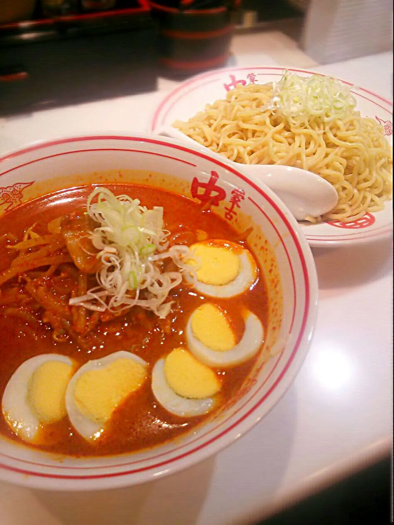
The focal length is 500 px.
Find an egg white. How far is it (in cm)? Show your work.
Location: (72, 405)
Endpoints: (74, 427), (115, 352)
Span in the image = sqrt((115 - 74)**2 + (427 - 352)**2) = 85 px
Real span ~ 4.6 cm
Depth = focal length * real span / span in the image = 500 * 4.6 / 85 = 27.1 cm
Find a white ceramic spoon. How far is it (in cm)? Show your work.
Location: (279, 181)
Endpoints: (157, 129), (334, 205)
Span in the image = sqrt((334 - 157)**2 + (205 - 129)**2) = 193 px
Real span ~ 14.2 cm
Depth = focal length * real span / span in the image = 500 * 14.2 / 193 = 36.8 cm
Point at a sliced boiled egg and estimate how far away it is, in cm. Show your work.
Location: (102, 390)
Endpoints: (73, 425), (133, 353)
Span in the image = sqrt((133 - 73)**2 + (425 - 353)**2) = 94 px
Real span ~ 5.1 cm
Depth = focal length * real span / span in the image = 500 * 5.1 / 94 = 27.1 cm
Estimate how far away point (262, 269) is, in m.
0.320
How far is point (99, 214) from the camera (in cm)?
31.2
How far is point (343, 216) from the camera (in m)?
0.389
